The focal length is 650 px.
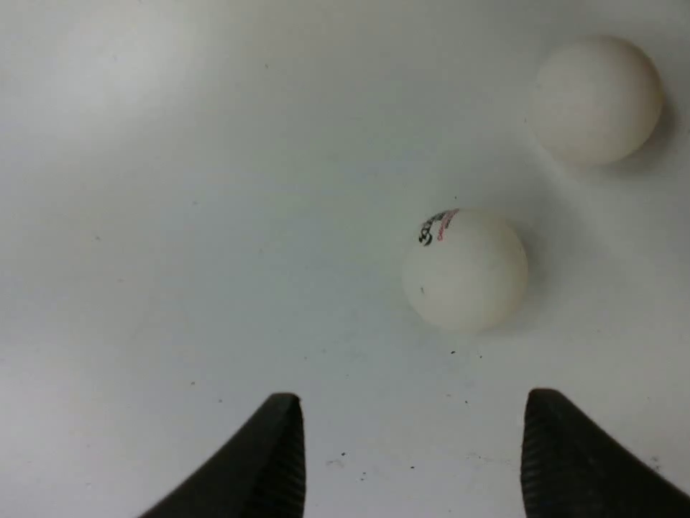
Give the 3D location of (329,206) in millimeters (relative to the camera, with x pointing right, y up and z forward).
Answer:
(-5, 18, 229)

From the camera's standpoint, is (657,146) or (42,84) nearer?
(657,146)

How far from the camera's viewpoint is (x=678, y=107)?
0.213m

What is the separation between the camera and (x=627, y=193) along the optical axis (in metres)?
0.216

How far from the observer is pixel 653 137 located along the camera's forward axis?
21.4 centimetres

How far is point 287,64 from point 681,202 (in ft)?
0.469

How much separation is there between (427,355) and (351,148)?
0.252ft

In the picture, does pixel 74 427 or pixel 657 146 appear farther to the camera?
pixel 74 427

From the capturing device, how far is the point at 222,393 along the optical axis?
0.235 meters

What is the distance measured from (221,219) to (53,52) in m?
0.084

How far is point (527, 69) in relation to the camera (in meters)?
0.220

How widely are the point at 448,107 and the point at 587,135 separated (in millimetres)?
49

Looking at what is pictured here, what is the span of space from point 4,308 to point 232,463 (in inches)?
7.40

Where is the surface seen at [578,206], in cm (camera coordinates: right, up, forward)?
(8.0, 1.8, 21.8)

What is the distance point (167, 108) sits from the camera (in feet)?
0.776

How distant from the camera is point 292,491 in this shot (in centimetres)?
10.4

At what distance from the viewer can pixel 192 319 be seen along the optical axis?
9.30 inches

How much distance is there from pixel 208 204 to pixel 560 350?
0.436 feet

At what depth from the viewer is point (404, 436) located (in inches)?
8.97

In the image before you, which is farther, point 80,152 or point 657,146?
point 80,152

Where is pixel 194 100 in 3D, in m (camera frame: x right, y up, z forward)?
(-0.053, 0.056, 0.235)
